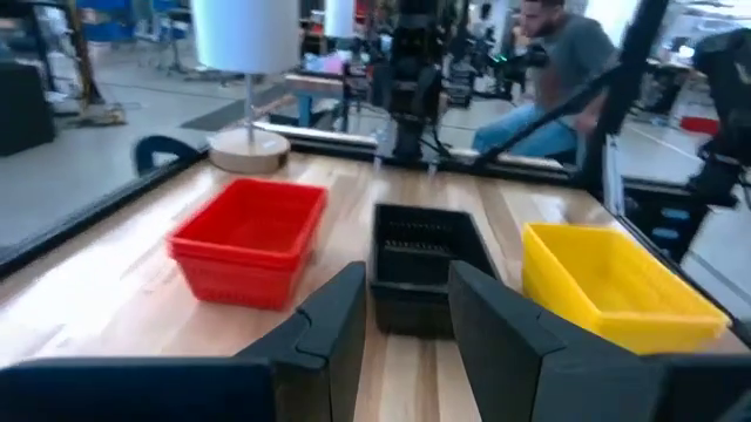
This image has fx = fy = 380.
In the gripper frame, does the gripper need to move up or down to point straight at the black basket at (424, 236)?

For pointing at the black basket at (424, 236), the required vertical shift in gripper coordinates is down.

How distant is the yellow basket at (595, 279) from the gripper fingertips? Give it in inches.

16.9 inches away.

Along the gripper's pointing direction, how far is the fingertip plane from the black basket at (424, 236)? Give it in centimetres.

Something like 34.2 centimetres.

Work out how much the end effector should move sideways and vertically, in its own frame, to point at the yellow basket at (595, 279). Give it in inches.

It's 9.8 inches to the right and 6.8 inches down.

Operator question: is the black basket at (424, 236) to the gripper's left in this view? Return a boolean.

False

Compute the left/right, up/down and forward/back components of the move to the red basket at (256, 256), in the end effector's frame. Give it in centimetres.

The fingertips will meet the red basket at (256, 256) after a gripper-frame move of 11.6 centimetres to the left, 9.0 centimetres down and 19.8 centimetres forward.

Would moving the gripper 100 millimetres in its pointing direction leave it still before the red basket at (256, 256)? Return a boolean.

True

